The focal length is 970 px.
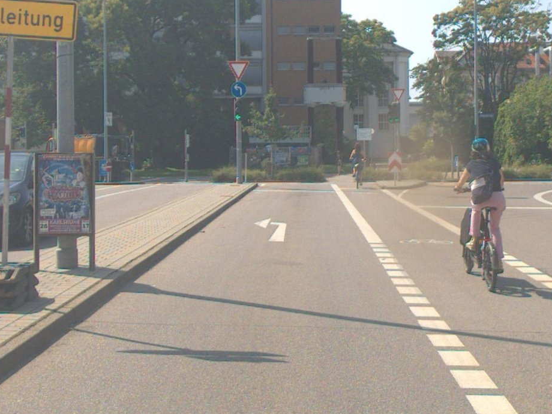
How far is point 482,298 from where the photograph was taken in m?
10.2

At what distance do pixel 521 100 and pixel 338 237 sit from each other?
183 ft

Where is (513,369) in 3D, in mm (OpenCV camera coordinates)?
(1658, 1085, 6789)

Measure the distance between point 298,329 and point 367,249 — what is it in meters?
6.55

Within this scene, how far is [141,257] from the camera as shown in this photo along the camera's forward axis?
40.5 ft

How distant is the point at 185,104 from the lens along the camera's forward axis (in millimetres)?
76639

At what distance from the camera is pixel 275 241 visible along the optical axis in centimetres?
1586

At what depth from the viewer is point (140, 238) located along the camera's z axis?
1458 cm

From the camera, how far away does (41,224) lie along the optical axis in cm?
1093

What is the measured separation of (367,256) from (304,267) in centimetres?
162

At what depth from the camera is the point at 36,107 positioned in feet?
234

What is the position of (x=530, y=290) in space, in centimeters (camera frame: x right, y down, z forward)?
(280, 88, 1062)

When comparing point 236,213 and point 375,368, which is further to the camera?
point 236,213

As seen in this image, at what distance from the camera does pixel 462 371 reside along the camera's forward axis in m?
6.85

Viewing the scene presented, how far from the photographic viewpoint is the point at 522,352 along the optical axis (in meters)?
7.51

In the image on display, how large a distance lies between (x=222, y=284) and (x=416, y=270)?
277cm

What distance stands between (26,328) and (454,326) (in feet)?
11.9

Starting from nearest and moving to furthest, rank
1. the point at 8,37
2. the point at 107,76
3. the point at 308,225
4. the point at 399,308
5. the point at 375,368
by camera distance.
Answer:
1. the point at 375,368
2. the point at 8,37
3. the point at 399,308
4. the point at 308,225
5. the point at 107,76

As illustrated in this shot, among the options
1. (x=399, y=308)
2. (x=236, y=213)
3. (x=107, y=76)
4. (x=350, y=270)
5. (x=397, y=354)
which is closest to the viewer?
(x=397, y=354)

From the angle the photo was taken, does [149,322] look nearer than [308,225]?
Yes

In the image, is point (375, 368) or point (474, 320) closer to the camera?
point (375, 368)

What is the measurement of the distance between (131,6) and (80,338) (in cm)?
6887

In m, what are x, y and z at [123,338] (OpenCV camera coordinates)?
(-1.21, 1.00, 7.88)
